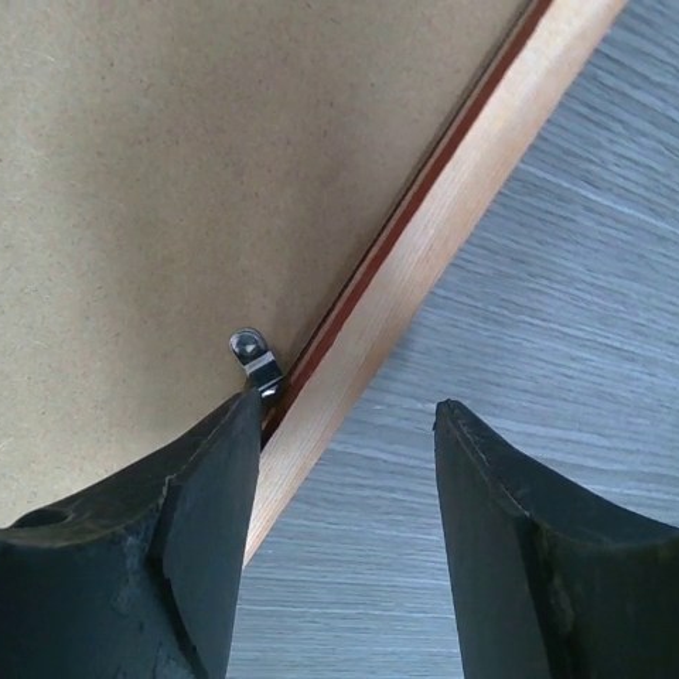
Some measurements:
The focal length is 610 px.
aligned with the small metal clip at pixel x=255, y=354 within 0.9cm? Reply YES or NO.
NO

